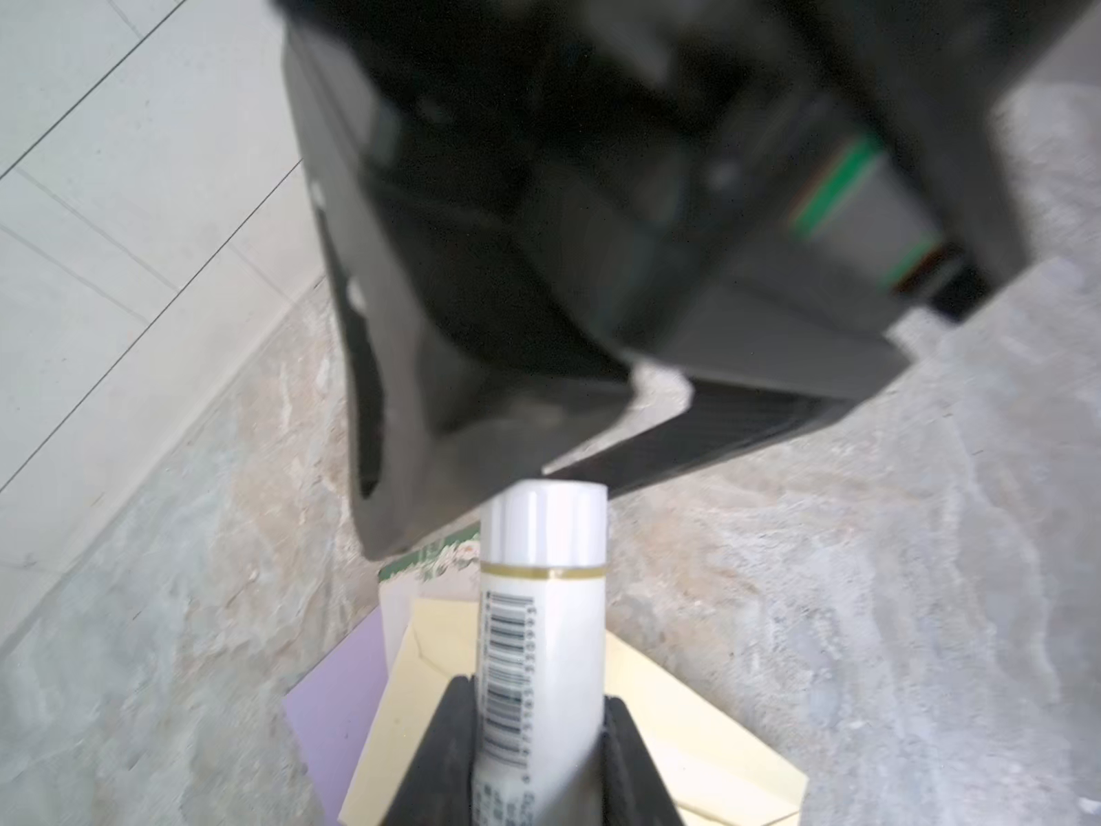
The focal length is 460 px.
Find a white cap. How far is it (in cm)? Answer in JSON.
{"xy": [543, 528], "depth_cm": 7.8}
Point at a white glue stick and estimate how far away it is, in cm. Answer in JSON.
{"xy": [539, 644], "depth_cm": 7.6}
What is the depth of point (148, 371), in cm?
43.4
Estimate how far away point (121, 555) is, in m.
0.42
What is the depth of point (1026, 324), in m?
0.27
